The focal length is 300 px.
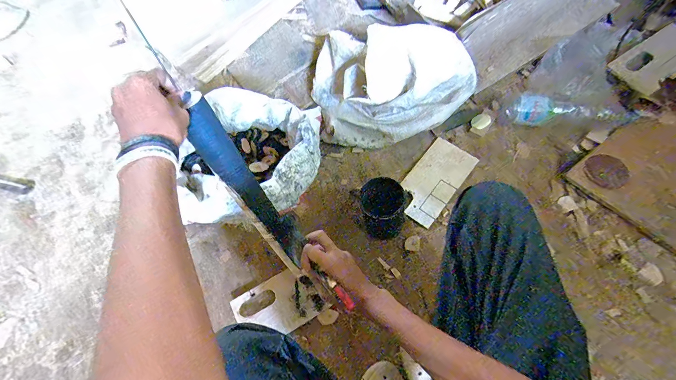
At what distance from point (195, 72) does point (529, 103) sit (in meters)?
1.056

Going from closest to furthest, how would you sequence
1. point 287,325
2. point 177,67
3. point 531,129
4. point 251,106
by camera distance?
point 287,325 < point 251,106 < point 531,129 < point 177,67

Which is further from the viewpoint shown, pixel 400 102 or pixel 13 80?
pixel 13 80

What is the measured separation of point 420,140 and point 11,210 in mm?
1148

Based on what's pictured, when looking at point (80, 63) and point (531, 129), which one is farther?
point (80, 63)

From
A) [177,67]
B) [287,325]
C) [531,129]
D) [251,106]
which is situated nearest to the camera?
[287,325]

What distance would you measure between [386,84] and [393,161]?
8.44 inches

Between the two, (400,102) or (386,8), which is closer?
(400,102)

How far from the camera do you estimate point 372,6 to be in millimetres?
1132

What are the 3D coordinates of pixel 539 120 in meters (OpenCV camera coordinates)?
(0.560, -0.192, 0.822)

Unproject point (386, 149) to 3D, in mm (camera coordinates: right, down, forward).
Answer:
(143, -120, 864)

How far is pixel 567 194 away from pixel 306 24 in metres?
1.020

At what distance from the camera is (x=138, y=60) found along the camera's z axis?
3.595ft

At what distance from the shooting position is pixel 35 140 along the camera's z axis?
0.927m

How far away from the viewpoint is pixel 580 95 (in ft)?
3.020

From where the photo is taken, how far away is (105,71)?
1.090 metres

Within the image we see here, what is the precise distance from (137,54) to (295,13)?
620 mm

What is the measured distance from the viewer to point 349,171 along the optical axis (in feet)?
2.860

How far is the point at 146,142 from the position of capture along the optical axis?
28.8 cm

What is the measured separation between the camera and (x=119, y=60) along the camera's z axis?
3.651ft

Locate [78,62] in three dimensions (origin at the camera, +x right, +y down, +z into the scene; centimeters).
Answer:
(-97.9, -48.0, 111.6)

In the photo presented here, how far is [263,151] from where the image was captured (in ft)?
2.634

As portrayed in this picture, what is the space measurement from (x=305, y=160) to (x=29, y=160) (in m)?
0.872
